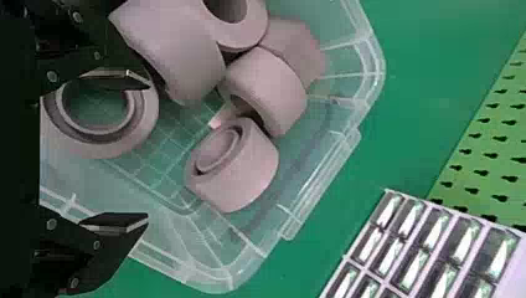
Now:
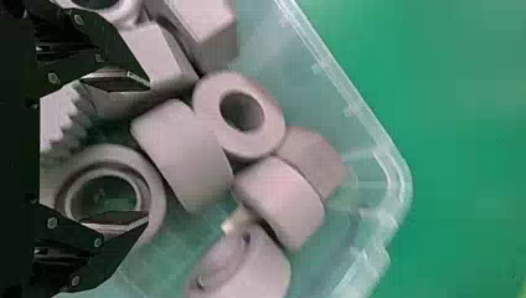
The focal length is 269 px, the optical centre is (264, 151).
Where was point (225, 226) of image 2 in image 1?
[212, 123]
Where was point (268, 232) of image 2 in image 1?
[257, 123]
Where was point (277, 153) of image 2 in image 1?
[263, 43]
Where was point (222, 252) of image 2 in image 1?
[215, 144]
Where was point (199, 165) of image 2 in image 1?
[190, 56]
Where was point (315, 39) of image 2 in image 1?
out of view
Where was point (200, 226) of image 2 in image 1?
[189, 122]
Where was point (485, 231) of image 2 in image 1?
[431, 117]
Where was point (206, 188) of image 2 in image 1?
[199, 79]
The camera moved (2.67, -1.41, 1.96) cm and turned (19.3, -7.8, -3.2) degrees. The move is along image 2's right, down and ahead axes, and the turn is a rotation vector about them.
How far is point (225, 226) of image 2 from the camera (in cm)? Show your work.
Same point in image 1: (212, 123)
Lens distortion: small
Without the rotation = (212, 123) rotated by (-19.3, 7.8, 3.2) degrees = (248, 213)
Disparity in x = 248 - 225 = 23 px
Pixels from centre = 248 - 264 = -16 px
Depth = (focal length * move right - pixels from centre * move ahead) / disparity = (269 * 2.67 - (-16) * 1.96) / 23 = (718.23 - (-31.36)) / 23 = 749.59 / 23 = 32.6 cm
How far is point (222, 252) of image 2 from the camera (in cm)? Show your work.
Same point in image 1: (215, 144)
Lens distortion: small
Without the rotation = (215, 144) rotated by (-19.3, 7.8, 3.2) degrees = (249, 235)
Disparity in x = 249 - 222 = 27 px
Pixels from centre = 249 - 264 = -15 px
Depth = (focal length * move right - pixels from centre * move ahead) / disparity = (269 * 2.67 - (-15) * 1.96) / 27 = (718.23 - (-29.4)) / 27 = 747.63 / 27 = 27.7 cm
